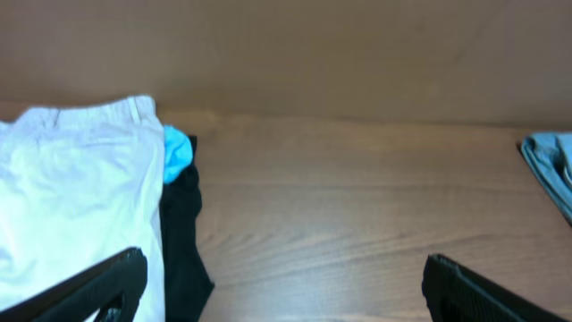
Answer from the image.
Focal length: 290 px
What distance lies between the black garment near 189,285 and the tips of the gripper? about 356 mm
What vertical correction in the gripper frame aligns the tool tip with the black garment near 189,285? down by 255 mm
